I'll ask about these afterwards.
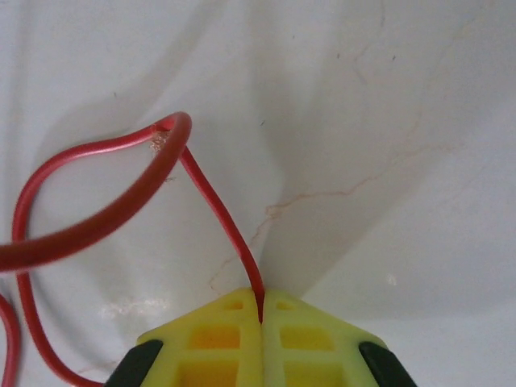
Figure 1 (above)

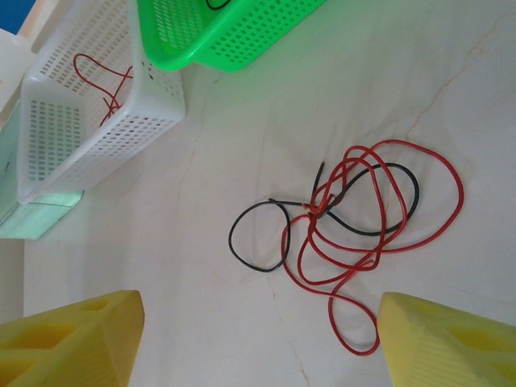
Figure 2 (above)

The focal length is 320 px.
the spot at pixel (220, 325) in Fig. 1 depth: 0.072 meters
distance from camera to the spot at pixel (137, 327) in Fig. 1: 0.097 meters
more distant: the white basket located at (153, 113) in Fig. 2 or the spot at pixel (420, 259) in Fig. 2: the white basket located at (153, 113) in Fig. 2
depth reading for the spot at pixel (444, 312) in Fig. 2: 0.077 meters
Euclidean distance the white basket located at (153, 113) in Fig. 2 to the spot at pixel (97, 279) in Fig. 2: 0.315 meters
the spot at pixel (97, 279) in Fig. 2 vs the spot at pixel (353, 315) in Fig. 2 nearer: the spot at pixel (353, 315) in Fig. 2
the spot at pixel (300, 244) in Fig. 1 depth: 0.089 meters
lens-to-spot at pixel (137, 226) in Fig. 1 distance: 0.089 meters
